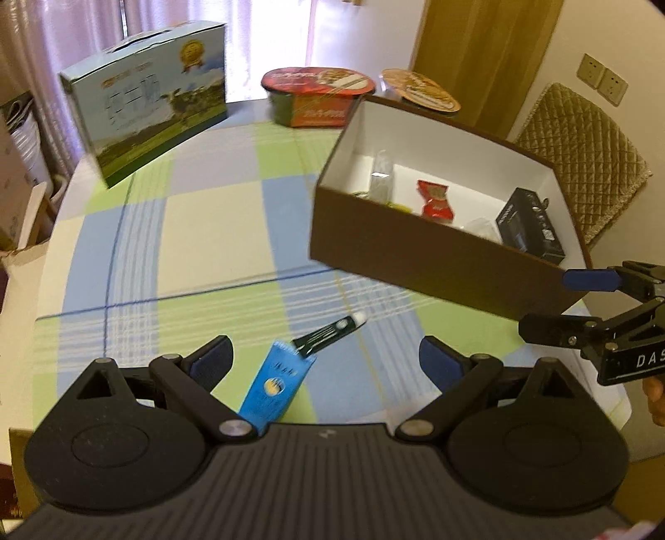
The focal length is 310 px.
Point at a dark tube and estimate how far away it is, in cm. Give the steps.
Pixel: (328, 335)
Endpoints: (296, 350), (365, 319)
Size in pixels = sqrt((365 - 296)^2 + (350 - 319)^2) = 76 px
True size: about 7.9 cm
Distance = focal length * true size / size in pixels = 310 * 7.9 / 76 = 32.2 cm
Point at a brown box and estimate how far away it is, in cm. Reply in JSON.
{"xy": [416, 253], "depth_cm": 30.8}
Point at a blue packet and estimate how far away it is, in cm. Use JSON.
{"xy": [274, 384], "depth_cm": 27.1}
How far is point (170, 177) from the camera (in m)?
0.424
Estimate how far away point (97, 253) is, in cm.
33.1
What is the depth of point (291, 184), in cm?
44.2
